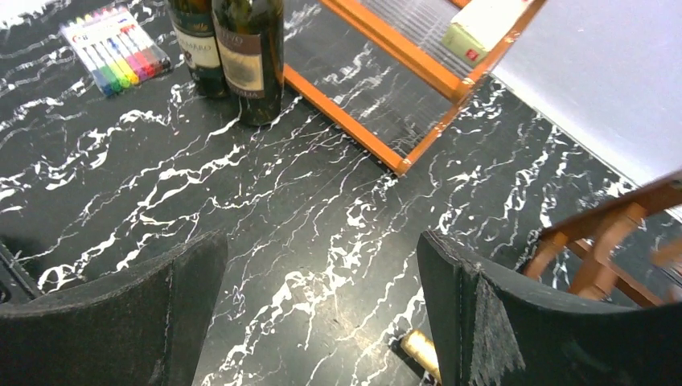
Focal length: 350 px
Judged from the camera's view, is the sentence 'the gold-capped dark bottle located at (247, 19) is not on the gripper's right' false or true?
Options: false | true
true
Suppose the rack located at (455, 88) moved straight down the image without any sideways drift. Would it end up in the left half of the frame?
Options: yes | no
no
